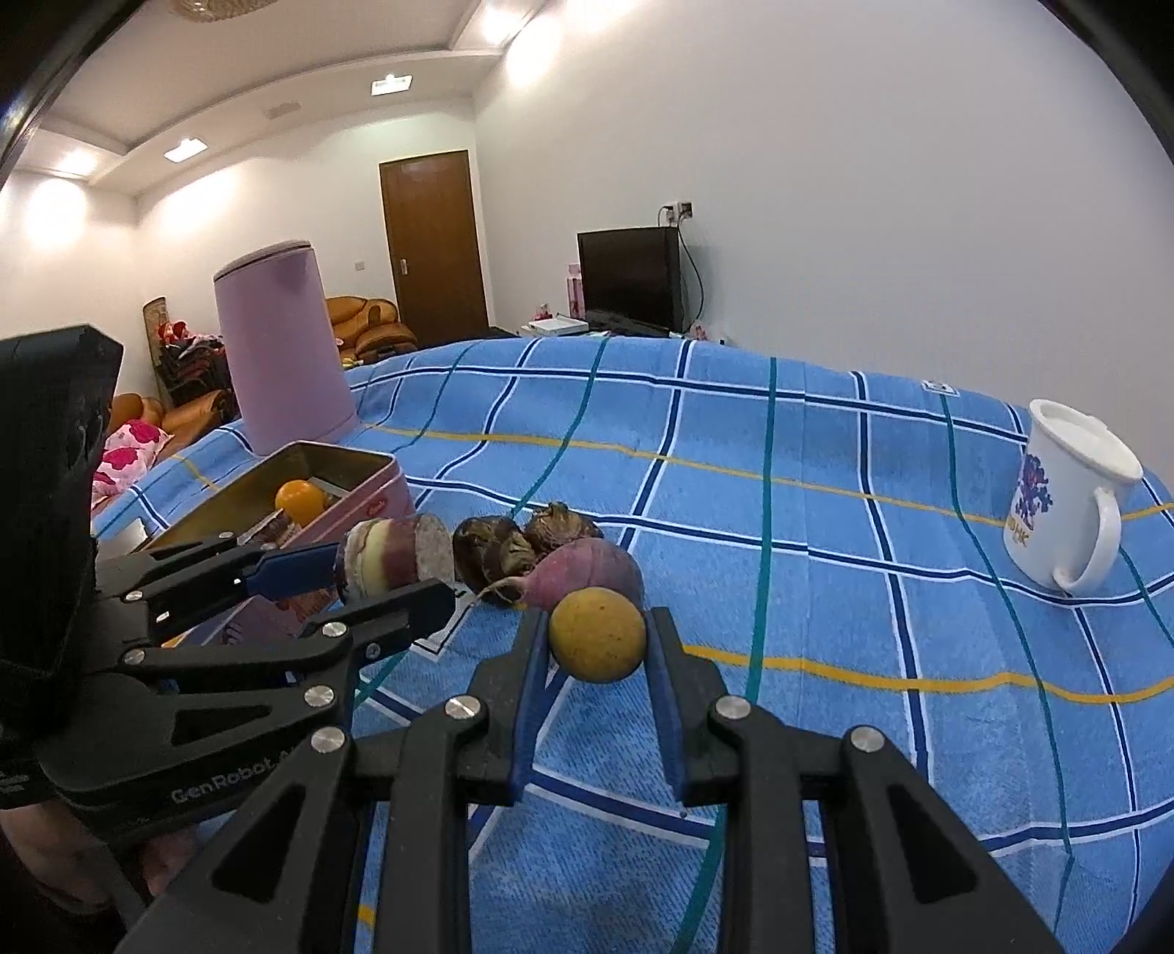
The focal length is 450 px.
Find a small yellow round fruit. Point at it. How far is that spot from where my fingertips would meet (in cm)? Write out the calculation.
Where the fingertips would meet: at (595, 629), depth ≈ 12.9 cm
Small yellow round fruit: at (596, 630), depth ≈ 10.9 cm
Forward = object depth - fingertip depth = 10.9 - 12.9 = -2.0 cm
Right of the fingertips ≈ 0.0 cm
Down from the fingertips ≈ -0.5 cm
Total distance = √(forward² + right² + down²) = √((-2.0)² + 0.0² + (-0.5)²) = 2.1 cm
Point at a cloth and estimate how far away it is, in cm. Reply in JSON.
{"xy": [890, 614], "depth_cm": 18.3}
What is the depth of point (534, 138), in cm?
231.5
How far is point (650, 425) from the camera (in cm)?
35.7
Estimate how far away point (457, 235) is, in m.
3.70
